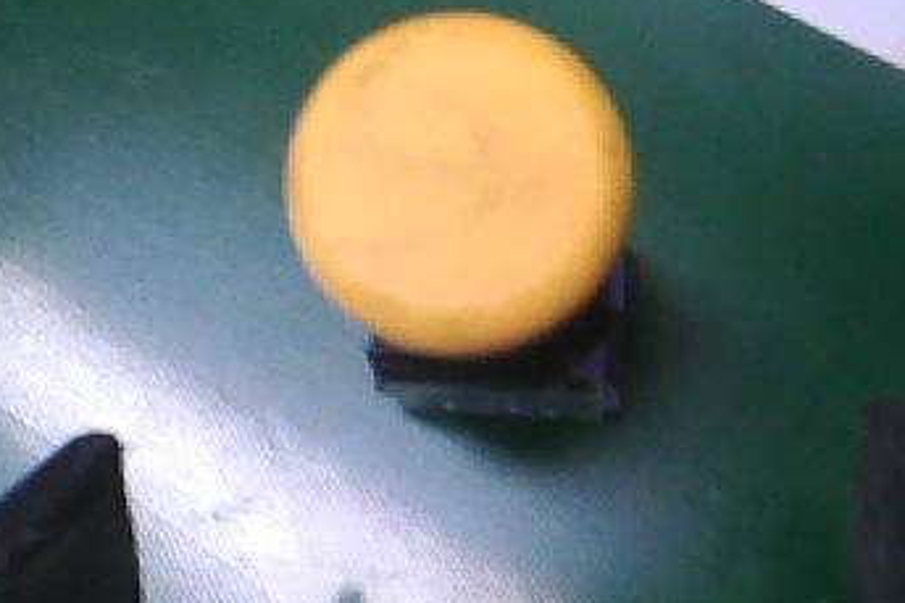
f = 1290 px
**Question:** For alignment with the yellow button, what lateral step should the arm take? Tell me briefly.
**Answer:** 0.6 cm left.

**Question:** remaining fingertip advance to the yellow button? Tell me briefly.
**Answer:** Still 4.0 cm.

